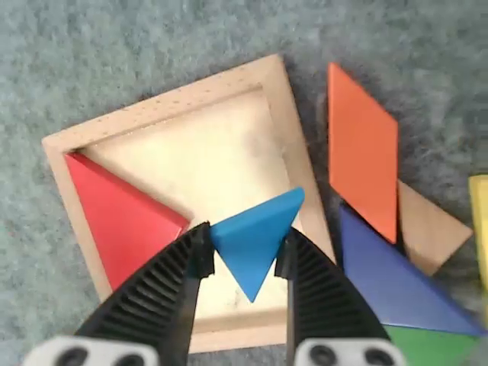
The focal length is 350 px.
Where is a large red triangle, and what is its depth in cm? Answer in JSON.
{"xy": [122, 213], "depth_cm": 17.2}
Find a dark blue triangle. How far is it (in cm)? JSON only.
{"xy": [389, 274], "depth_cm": 13.8}
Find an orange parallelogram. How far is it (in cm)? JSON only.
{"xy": [362, 149], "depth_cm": 13.7}
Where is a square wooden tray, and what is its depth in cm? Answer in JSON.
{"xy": [164, 110], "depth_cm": 15.7}
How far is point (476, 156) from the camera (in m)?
0.13
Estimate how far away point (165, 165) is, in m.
0.17
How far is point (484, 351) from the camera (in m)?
0.15
